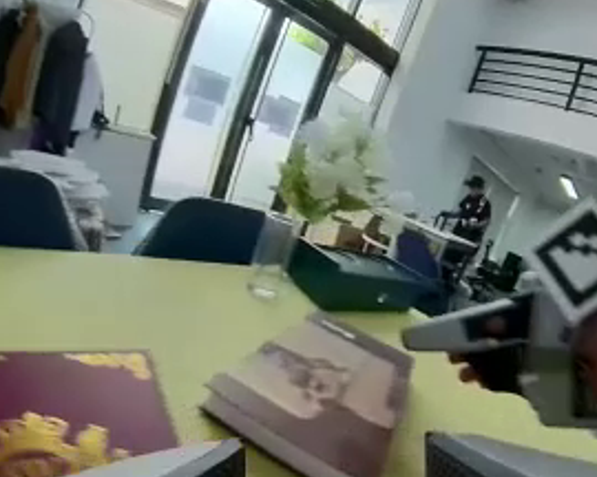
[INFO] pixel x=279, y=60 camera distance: 341.8 centimetres.
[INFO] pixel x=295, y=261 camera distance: 64.7 centimetres.
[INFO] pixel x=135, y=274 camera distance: 47.0 centimetres.
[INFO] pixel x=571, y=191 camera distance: 463.7 centimetres.
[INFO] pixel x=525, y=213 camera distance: 656.1 centimetres.
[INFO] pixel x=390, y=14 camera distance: 385.0 centimetres.
